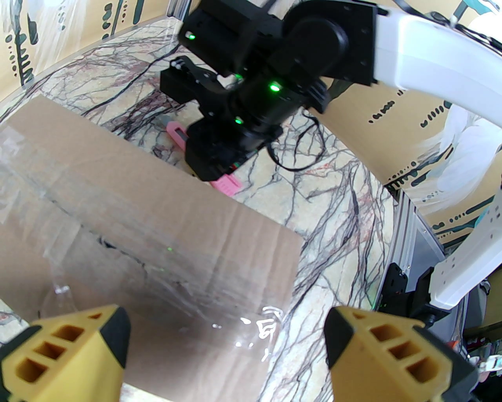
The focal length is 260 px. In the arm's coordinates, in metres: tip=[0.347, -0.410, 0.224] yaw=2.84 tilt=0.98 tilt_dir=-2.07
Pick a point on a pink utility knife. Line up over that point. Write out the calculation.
Pink utility knife: pixel (230, 183)
Going straight down, the gripper lands at: (193, 314)
Error right in the picture ≈ 0.083 m
Error up in the picture ≈ 0.178 m
Picture right, in the arm's axes = (cos(yaw), sin(yaw)) = (cos(2.84), sin(2.84)) = (-0.955, 0.297)
Picture up, in the arm's axes = (-sin(yaw), cos(yaw)) = (-0.297, -0.955)
Move = error right × picture right + error up × picture up = 0.083 × (-0.955, 0.297) + 0.178 × (-0.297, -0.955) = (-0.132, -0.145) m
Target = tip + move = (0.347, -0.410) + (-0.132, -0.145) = (0.215, -0.555) m
Distance to move = √((-0.132)² + (-0.145)²) = 0.196 m
Already lined up (within 0.02 m)? 0.196 ≥ 0.02, so no
